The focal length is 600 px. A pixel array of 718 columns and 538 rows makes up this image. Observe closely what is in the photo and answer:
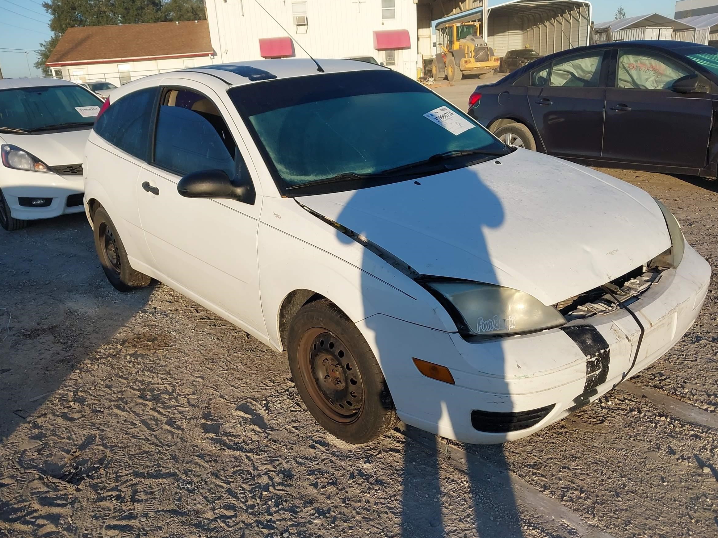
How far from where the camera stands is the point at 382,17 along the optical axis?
3185 cm

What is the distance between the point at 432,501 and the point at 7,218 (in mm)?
6633

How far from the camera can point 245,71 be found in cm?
377

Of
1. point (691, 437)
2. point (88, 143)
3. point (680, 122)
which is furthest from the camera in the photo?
point (680, 122)

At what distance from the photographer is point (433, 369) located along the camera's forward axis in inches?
94.2

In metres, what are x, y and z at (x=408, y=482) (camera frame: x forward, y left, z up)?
(2.66, -0.22, -0.95)

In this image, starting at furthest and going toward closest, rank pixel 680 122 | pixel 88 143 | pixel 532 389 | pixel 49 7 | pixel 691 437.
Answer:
1. pixel 49 7
2. pixel 680 122
3. pixel 88 143
4. pixel 691 437
5. pixel 532 389

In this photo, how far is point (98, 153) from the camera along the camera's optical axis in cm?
472

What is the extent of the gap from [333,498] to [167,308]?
267 centimetres

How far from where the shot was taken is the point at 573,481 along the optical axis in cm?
261

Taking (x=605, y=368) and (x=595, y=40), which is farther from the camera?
(x=595, y=40)

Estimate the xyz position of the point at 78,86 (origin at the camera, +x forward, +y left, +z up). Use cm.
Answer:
(841, 395, 257)

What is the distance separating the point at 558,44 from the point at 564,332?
41.0 metres

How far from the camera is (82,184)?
676 cm

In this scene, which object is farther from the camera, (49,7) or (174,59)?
(49,7)

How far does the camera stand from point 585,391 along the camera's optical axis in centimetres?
248

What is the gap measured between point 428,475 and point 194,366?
180 cm

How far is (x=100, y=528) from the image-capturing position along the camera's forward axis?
252 centimetres

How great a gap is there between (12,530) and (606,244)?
9.40 feet

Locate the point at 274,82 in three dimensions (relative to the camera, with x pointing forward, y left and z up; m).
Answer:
(3.58, 0.51, 1.12)

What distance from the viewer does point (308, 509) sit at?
2.55m

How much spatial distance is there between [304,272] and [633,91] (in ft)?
17.8
